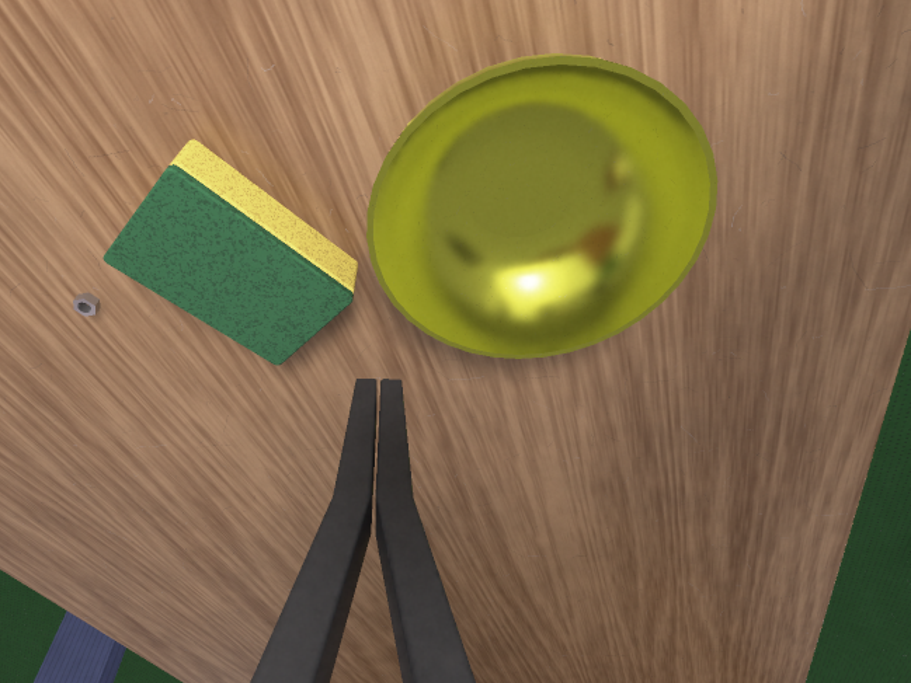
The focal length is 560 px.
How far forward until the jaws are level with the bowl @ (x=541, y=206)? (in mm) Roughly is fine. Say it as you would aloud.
One hundred eighty-nine millimetres
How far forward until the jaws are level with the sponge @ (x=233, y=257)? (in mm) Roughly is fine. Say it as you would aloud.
One hundred sixty-two millimetres
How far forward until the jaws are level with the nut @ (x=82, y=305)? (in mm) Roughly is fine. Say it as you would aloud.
Two hundred millimetres
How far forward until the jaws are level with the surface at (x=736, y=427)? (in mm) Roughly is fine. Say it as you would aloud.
One hundred ninety-five millimetres
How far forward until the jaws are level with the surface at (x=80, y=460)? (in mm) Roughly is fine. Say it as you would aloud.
Two hundred ten millimetres
